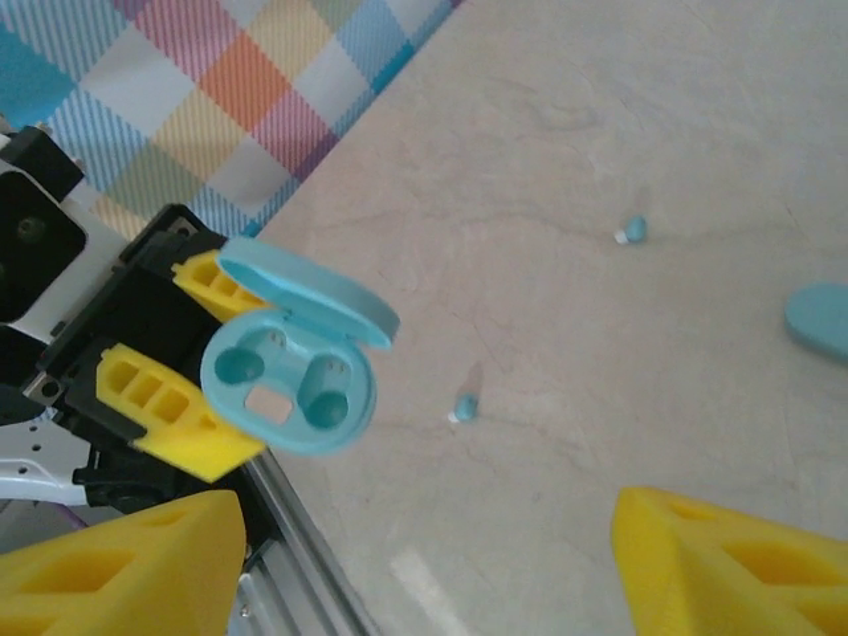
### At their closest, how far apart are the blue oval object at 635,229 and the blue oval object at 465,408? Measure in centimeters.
18.1 centimeters

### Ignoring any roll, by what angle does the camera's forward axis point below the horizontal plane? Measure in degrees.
51°

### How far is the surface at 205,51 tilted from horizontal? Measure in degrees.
90°

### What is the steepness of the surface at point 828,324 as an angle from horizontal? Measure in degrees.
2°

